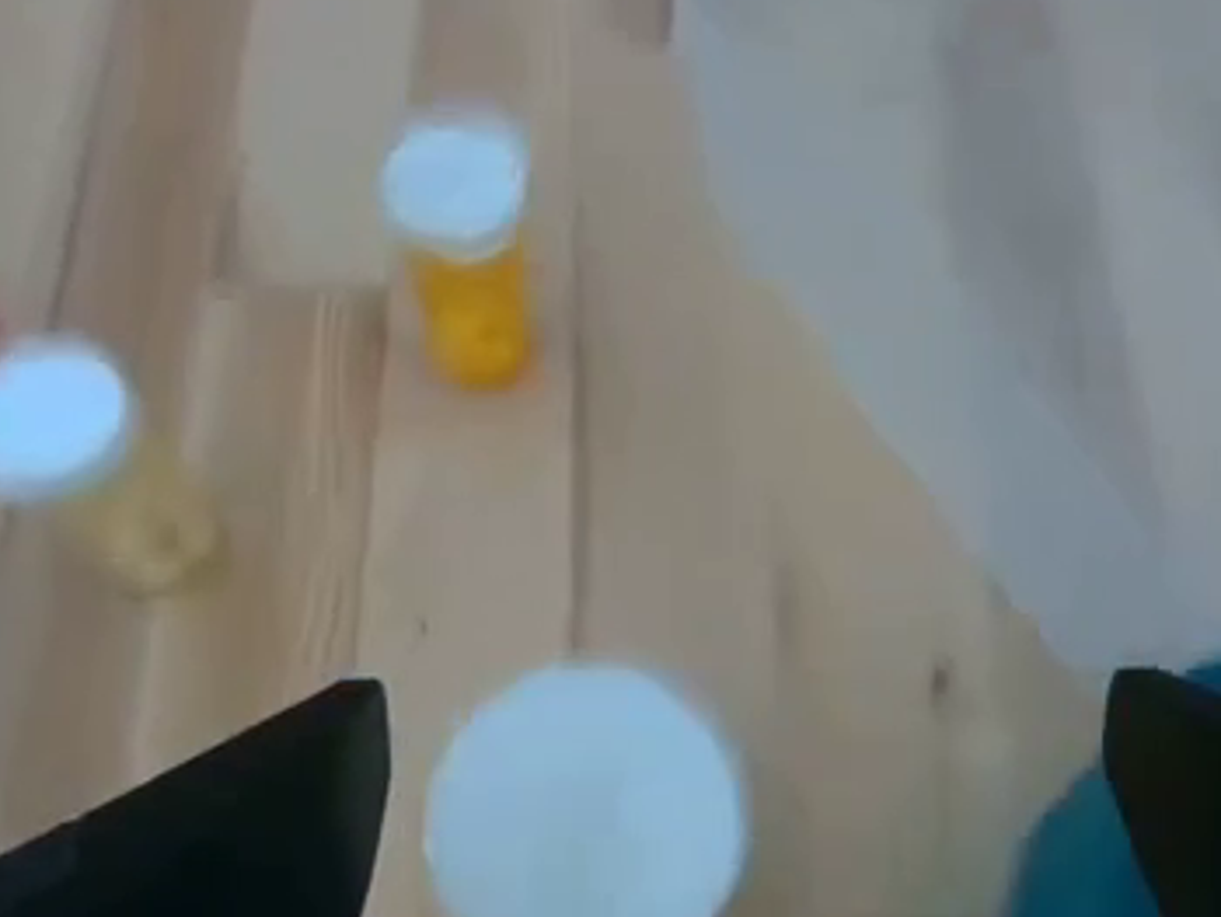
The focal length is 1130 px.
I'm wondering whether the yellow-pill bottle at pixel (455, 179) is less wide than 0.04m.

yes

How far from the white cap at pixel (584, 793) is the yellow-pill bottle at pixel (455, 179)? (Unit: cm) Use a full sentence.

A string stretched from the yellow-pill bottle at pixel (455, 179) to the white cap at pixel (584, 793) would measure 11.5cm.

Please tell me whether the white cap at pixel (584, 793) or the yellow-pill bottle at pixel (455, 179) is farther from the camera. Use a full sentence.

As for the white cap at pixel (584, 793) and the yellow-pill bottle at pixel (455, 179), the farther away is the yellow-pill bottle.

